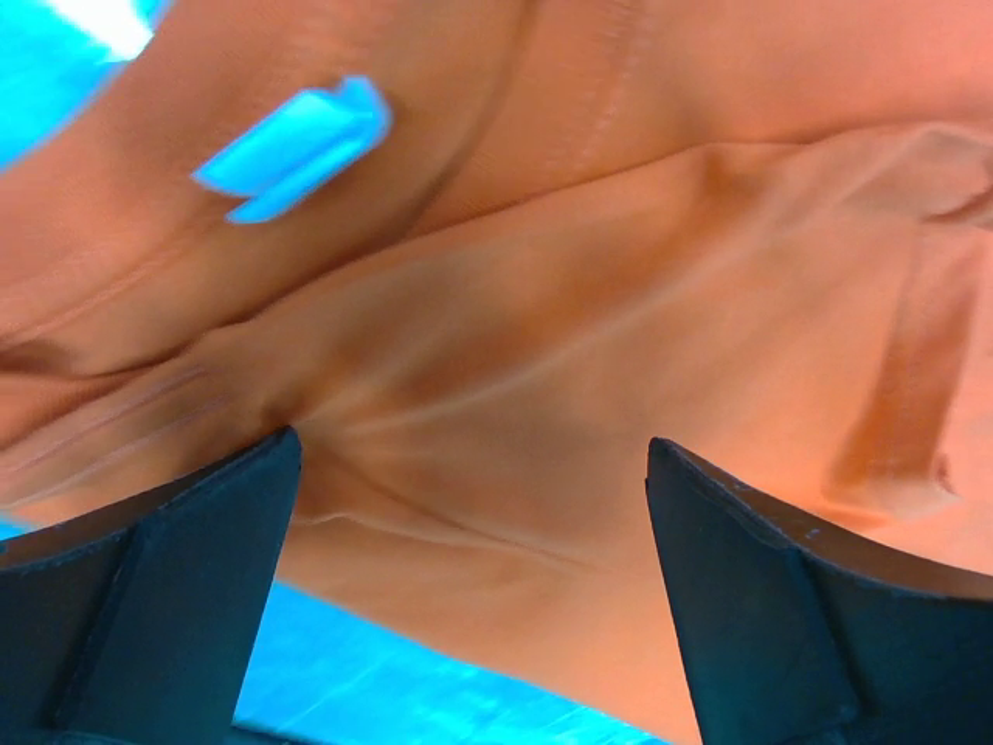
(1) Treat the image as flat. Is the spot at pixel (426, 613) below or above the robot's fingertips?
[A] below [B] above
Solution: A
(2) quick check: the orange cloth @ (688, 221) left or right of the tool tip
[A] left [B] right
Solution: B
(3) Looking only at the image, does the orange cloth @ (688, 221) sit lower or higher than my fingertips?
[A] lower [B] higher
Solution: B
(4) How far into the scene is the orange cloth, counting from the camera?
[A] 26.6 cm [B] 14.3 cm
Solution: B
